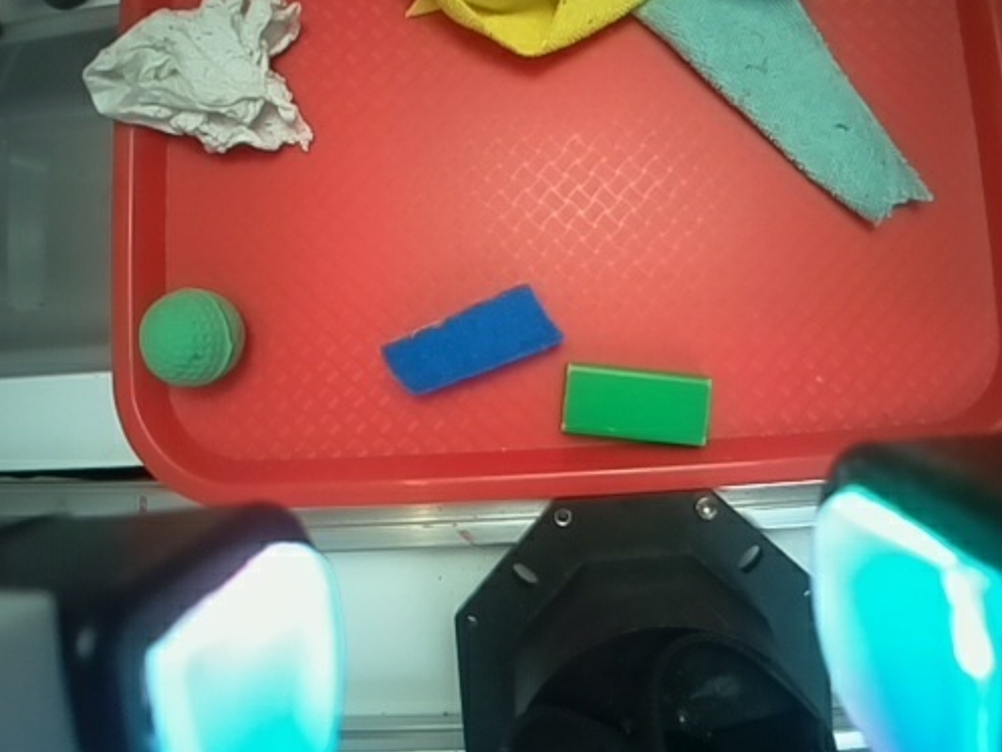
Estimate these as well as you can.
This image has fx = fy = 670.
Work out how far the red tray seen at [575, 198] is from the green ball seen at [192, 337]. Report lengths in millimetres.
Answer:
around 195 mm
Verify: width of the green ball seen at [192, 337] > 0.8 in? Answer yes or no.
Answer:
yes
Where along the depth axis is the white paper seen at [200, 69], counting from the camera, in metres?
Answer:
around 0.325 m
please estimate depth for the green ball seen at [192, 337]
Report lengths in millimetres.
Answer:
around 303 mm
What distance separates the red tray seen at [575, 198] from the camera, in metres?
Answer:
around 0.342 m
